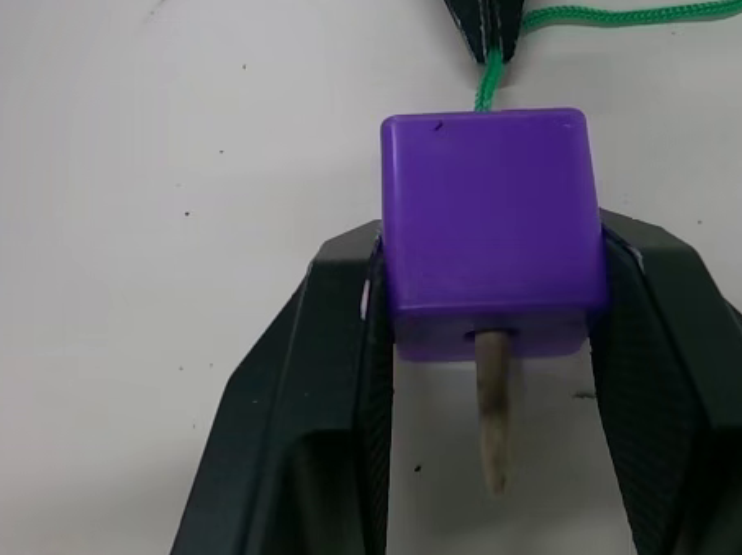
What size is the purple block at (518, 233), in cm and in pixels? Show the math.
True span ~ 2.7 cm
Opposite edges: (383, 239), (599, 230)
Span in pixels = sqrt((599 - 383)**2 + (239 - 230)**2) = 216 px
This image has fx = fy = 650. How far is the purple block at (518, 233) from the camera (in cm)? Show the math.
Distance = focal length * true span / span in pixels = 650 * 2.7 / 216 = 8.1 cm
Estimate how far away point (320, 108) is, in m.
0.122
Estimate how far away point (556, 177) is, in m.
0.083
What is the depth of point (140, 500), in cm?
9.6
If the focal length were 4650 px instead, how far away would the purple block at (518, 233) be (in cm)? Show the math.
Distance = focal length * true span / span in pixels = 4650 * 2.7 / 216 = 58.1 cm
